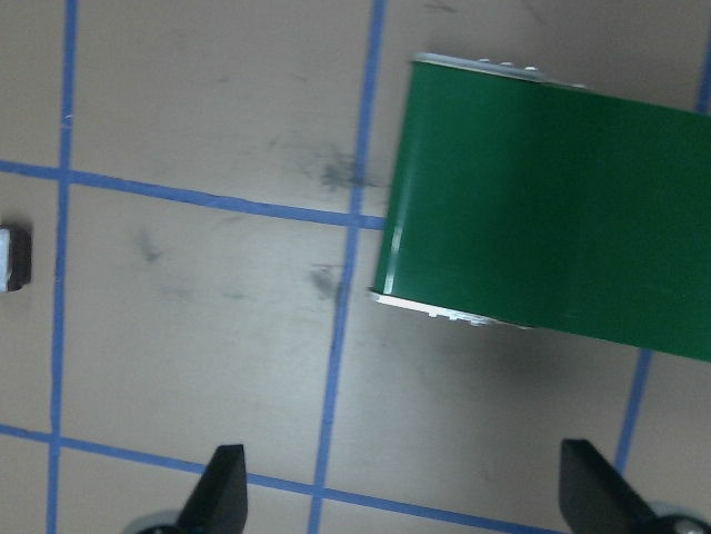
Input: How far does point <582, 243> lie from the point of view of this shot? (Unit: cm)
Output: 33.1 cm.
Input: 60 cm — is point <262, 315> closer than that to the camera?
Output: Yes.
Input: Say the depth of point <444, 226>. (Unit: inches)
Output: 13.2 in.
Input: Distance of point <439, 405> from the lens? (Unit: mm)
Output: 425 mm.
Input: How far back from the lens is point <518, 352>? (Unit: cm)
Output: 41.2 cm.
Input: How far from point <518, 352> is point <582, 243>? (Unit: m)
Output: 0.118 m.
